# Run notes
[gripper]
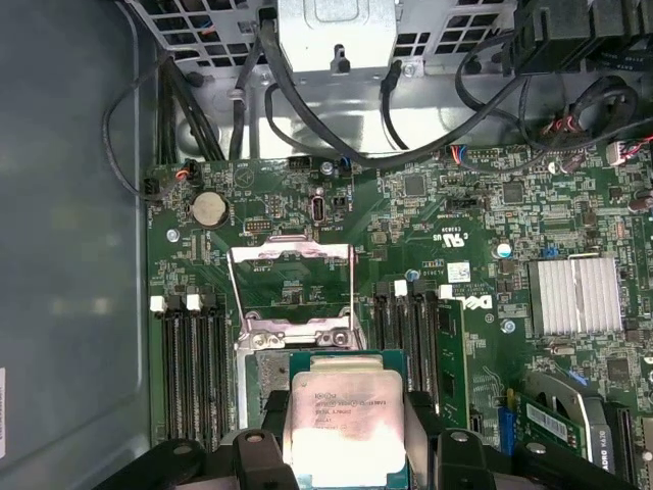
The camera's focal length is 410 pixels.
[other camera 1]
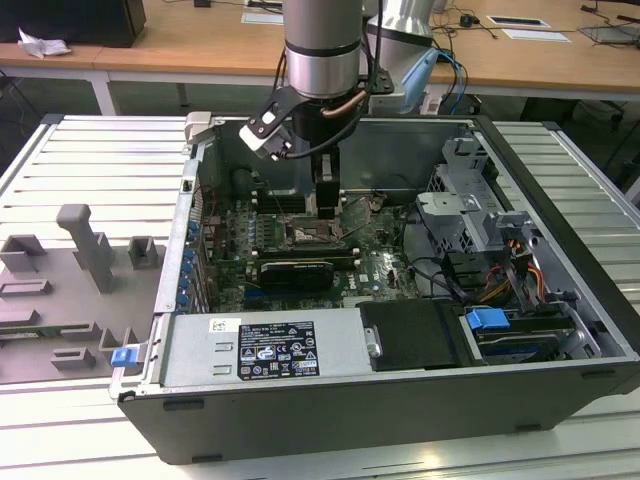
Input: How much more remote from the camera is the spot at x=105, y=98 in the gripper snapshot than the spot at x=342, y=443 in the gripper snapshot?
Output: by 61 millimeters
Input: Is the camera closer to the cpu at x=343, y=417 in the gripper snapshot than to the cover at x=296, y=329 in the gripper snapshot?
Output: yes
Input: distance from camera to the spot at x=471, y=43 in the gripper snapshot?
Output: It's 243 millimeters away.
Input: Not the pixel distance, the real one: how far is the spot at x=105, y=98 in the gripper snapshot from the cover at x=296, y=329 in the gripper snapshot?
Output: roughly 161 millimeters
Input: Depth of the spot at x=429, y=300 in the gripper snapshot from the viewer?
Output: About 230 millimeters from the camera.
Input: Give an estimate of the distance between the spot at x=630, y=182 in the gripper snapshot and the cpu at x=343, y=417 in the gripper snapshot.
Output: Just about 220 millimeters.
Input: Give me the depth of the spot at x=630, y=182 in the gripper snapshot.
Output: 238 millimeters or so.
